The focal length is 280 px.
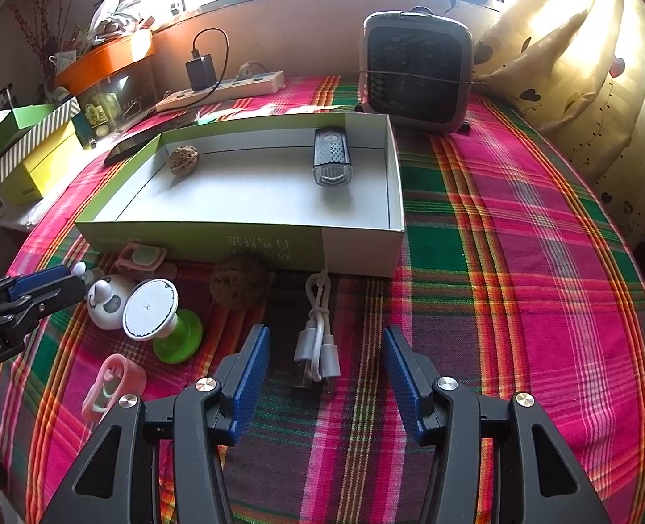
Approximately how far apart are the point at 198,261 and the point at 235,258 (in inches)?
1.77

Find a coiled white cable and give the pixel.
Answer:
(319,342)

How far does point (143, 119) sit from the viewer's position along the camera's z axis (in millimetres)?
434

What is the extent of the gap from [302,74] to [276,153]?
1.241 feet

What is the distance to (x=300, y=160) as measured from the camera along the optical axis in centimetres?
22.5

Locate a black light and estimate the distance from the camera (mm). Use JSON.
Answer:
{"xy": [331, 161], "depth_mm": 181}

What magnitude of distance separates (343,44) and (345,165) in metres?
0.434

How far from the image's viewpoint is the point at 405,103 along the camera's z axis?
0.235 meters

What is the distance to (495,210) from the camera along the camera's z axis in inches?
6.94

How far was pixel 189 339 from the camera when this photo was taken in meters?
0.124

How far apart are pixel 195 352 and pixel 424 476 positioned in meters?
0.124

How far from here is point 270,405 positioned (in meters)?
0.109

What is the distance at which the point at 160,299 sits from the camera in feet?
0.361

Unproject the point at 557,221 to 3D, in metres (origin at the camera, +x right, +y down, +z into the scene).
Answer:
(0.199, -0.035, 0.168)

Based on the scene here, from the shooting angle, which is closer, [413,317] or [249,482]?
[249,482]

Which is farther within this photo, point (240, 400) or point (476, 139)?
point (476, 139)

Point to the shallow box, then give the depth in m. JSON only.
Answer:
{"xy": [356, 248], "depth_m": 0.130}

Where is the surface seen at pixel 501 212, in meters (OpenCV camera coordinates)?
(0.136, -0.038, 0.175)

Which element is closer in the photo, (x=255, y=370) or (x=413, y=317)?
(x=255, y=370)

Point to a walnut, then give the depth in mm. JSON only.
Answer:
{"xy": [184, 161], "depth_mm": 217}

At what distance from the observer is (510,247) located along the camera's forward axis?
6.06 inches

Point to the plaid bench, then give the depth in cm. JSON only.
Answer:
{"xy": [526, 275], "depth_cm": 14.0}
